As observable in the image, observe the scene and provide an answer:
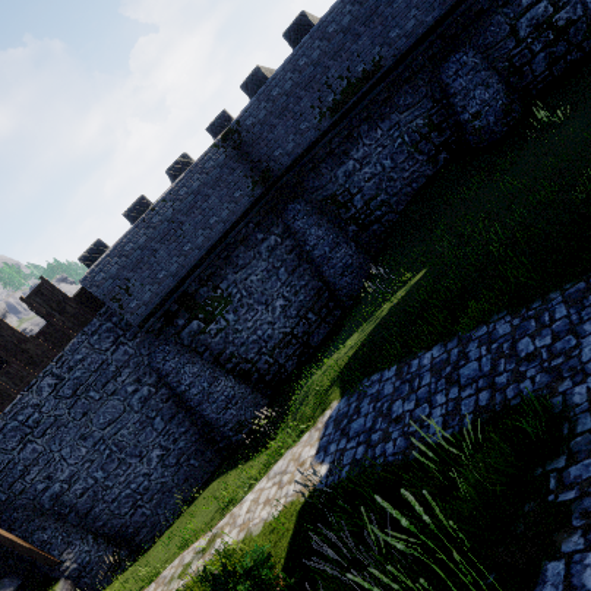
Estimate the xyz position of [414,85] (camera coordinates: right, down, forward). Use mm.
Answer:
(4406, -7467, 17666)

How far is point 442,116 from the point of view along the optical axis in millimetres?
18040

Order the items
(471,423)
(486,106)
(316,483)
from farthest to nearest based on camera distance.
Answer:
(486,106), (316,483), (471,423)

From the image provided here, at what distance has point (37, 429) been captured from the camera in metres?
19.1

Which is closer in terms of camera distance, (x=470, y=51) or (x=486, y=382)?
(x=486, y=382)

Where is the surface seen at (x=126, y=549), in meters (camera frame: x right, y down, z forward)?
(-7.07, 10.75, 19.55)

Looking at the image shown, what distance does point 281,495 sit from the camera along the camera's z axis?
9.92 meters

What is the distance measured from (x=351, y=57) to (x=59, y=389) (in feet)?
54.1

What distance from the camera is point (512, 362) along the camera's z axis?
734 centimetres

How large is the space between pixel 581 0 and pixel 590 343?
14.1m

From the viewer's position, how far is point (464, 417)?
7.30 metres

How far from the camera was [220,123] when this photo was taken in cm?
2454

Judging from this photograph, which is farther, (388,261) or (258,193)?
(258,193)

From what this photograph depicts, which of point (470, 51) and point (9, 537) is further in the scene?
point (9, 537)

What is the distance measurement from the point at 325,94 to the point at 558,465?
16.6 meters

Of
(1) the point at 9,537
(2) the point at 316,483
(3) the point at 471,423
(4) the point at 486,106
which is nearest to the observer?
(3) the point at 471,423

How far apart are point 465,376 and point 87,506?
18.0m

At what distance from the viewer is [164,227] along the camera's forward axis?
19.8 meters

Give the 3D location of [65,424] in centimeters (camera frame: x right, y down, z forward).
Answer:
(-900, 525, 1935)

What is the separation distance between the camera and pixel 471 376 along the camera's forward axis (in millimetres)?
7889

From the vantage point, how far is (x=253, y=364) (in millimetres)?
21410

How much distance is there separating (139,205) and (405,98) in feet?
42.5

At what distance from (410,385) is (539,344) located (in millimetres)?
2786
